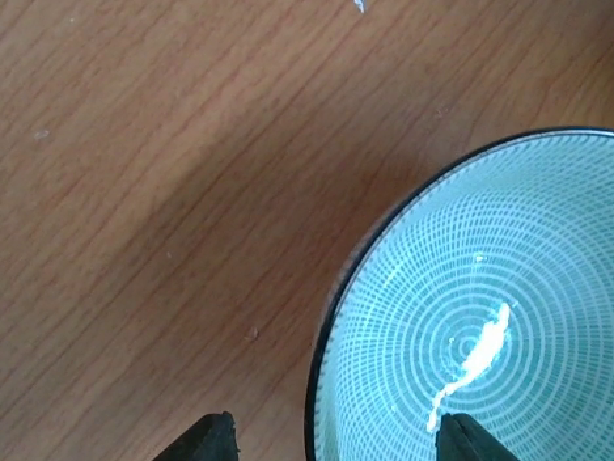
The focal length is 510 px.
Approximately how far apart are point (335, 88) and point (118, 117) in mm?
59

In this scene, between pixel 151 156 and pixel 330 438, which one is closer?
pixel 330 438

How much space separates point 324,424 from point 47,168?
3.78 inches

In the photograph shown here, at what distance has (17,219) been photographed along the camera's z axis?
0.14 m

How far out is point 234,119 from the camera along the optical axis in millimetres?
143

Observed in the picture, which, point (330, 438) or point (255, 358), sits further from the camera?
point (255, 358)

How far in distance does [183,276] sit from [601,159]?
108mm

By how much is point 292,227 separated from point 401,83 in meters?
0.05

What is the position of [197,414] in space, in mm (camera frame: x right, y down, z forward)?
(-32, 54, 148)

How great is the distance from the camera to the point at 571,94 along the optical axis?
0.16 meters

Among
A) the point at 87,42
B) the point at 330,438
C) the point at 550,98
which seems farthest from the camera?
the point at 550,98

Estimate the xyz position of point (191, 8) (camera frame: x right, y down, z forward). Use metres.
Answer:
(-0.030, -0.058, 0.139)

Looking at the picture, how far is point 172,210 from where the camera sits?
5.59 inches

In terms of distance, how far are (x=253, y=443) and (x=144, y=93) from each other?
0.10 meters

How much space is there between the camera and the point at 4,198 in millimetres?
134

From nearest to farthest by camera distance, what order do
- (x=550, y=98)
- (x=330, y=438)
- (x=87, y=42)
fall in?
(x=330, y=438) → (x=87, y=42) → (x=550, y=98)

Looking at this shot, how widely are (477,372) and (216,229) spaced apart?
0.288ft

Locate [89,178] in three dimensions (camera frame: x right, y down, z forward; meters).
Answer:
(-0.057, -0.013, 0.137)

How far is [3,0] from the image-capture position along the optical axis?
0.427 feet

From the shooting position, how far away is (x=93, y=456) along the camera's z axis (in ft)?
0.47

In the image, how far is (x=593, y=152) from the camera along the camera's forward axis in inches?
4.11

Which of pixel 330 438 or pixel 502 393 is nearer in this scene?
pixel 330 438

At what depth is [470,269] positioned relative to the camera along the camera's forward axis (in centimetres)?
14.4
